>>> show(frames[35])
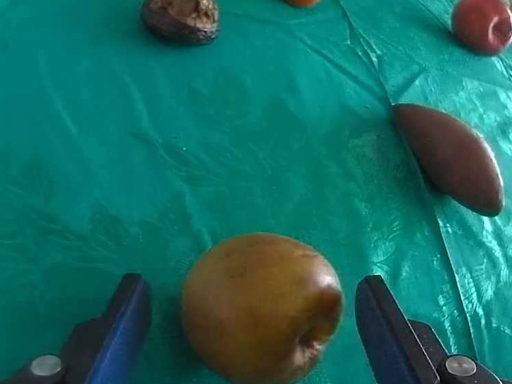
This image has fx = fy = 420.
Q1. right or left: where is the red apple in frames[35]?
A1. Right.

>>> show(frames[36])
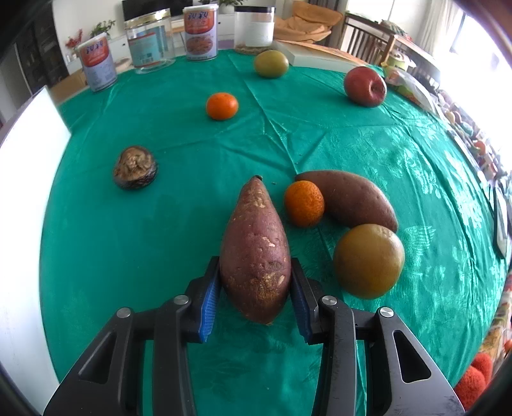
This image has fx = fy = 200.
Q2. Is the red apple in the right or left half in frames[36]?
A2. Right.

